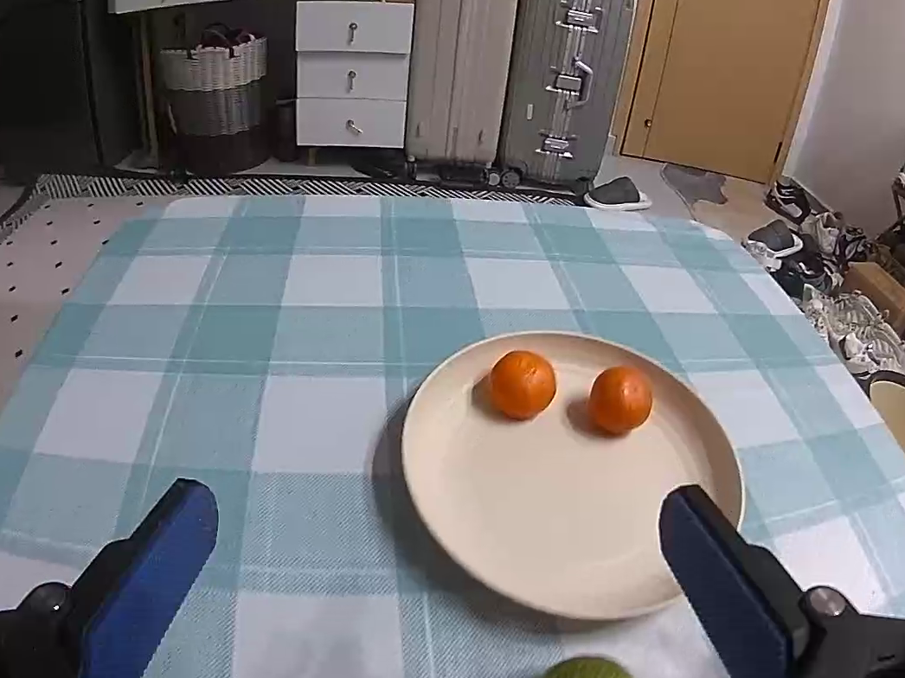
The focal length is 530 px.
the small orange @ (521, 380) observed depth = 32.9 centimeters.
the small orange @ (521, 380) width estimate = 4.2 centimeters.
distance between the small orange @ (521, 380) and the cream plate @ (545, 508) = 8.2 centimeters.
camera-to-cream plate distance = 29.2 centimeters.
